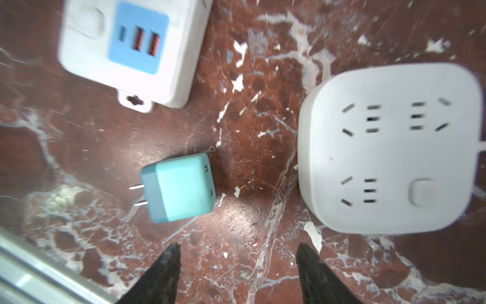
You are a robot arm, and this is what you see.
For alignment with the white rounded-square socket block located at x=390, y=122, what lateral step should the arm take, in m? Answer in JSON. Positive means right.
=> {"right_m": 0.094}
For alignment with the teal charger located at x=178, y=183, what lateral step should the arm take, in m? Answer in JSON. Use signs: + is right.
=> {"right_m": -0.040}
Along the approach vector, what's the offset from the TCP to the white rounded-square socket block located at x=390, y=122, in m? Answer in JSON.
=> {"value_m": 0.036}
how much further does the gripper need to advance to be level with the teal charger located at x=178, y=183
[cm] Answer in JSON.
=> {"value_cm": 3.8}
